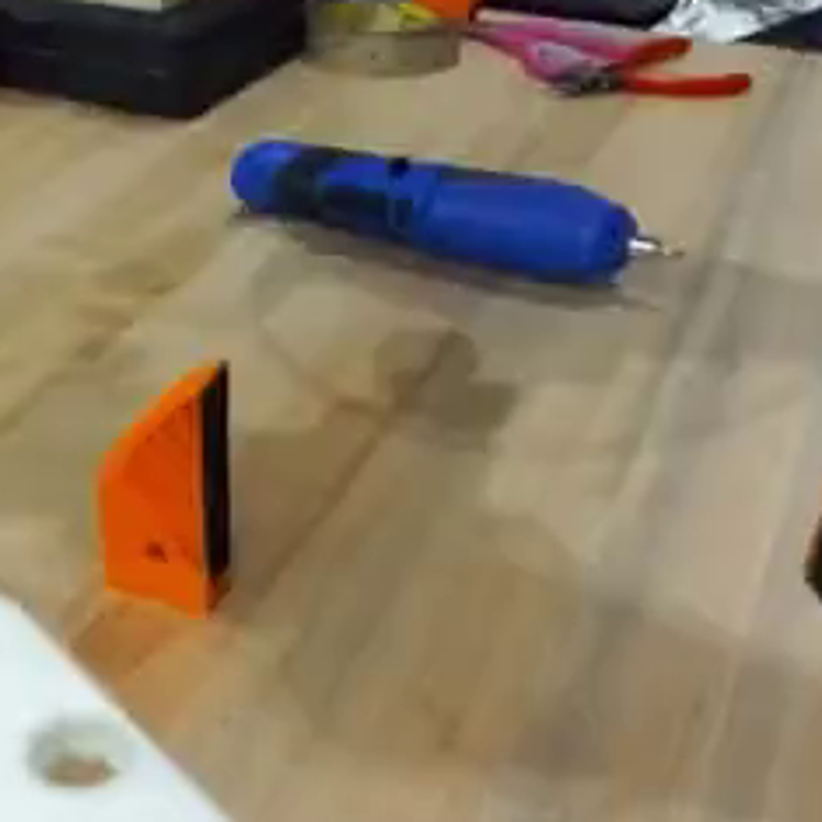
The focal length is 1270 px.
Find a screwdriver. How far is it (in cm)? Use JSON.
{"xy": [512, 222], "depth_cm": 58.9}
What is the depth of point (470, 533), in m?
0.452
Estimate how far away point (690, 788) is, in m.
0.358
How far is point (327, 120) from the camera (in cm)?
78.9
